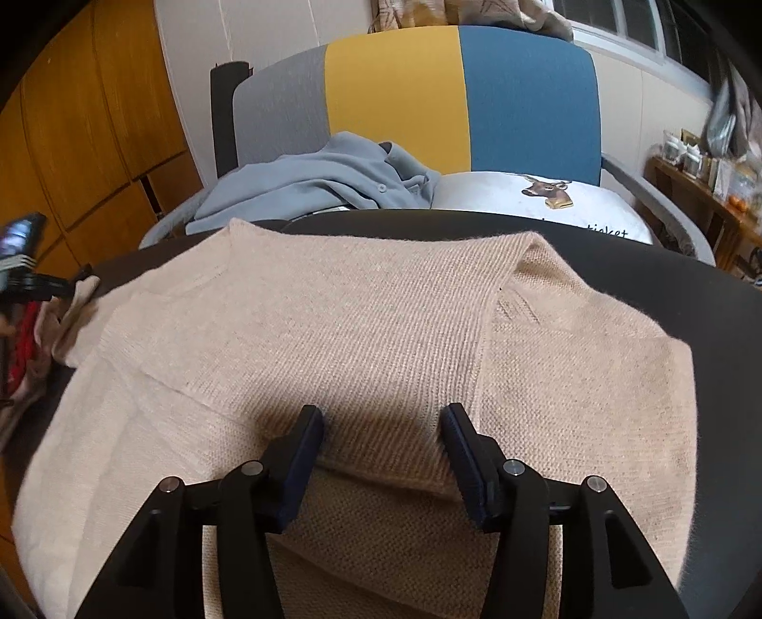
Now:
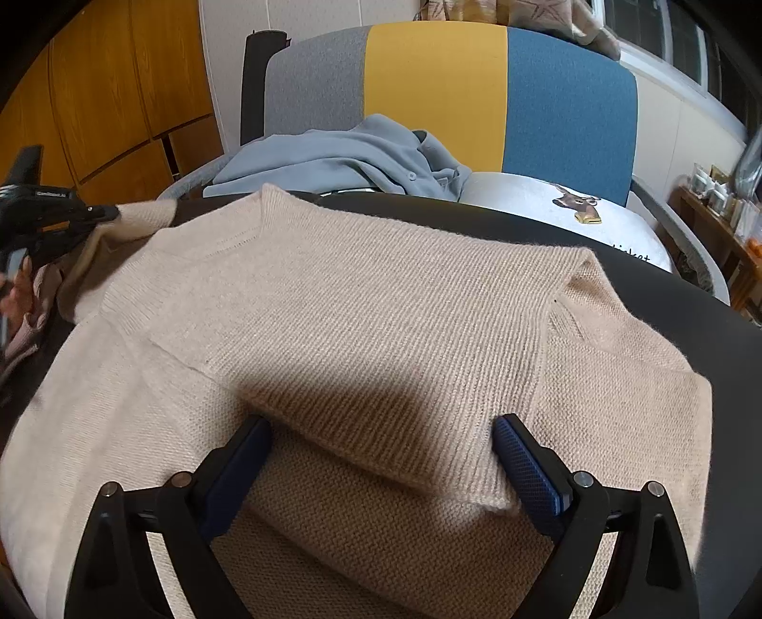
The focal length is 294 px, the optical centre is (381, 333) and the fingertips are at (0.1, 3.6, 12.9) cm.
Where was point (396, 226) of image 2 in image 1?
[347, 242]
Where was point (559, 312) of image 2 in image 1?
[511, 299]
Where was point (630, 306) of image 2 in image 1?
[594, 282]
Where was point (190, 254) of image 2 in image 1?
[172, 291]
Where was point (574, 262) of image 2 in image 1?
[518, 248]
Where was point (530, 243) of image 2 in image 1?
[473, 237]
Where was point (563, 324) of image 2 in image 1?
[515, 310]
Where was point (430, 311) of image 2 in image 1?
[373, 317]
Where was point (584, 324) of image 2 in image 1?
[539, 306]
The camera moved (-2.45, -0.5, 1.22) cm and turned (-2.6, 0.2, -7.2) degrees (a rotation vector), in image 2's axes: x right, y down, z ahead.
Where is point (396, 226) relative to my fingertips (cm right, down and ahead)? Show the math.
Same point in image 1: (347, 242)
Lens distortion: small
With the camera's turn undone = (347, 242) rotated by (2.6, -0.2, 7.2) degrees = (358, 223)
Disparity in x = 358 - 396 = -38 px
Pixels from centre = 358 - 381 = -23 px
Depth = (focal length * move right - pixels from centre * move ahead) / disparity = (294 * (-2.45) - (-23) * 1.22) / (-38) = (-720.3 - (-28.06)) / (-38) = -692.24 / (-38) = 18.2 cm
Right of the camera: about 1.0 cm
Down from the camera: about -7.0 cm
From the fingertips = (right, down, depth) - fingertips = (1.0, -7.0, 18.2) - (0.1, 3.6, 12.9) = (0.9, -10.6, 5.3) cm
Between the fingers? no
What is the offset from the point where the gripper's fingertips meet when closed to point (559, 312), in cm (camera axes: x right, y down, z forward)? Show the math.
Same point in image 1: (511, 299)
Lens distortion: too large to triangulate
Estimated depth: about 14.2 cm
Right of the camera: about 10.0 cm
Down from the camera: about -1.2 cm
From the fingertips = (right, down, depth) - fingertips = (10.0, -1.2, 14.2) - (0.1, 3.6, 12.9) = (9.9, -4.8, 1.3) cm
Between the fingers? no
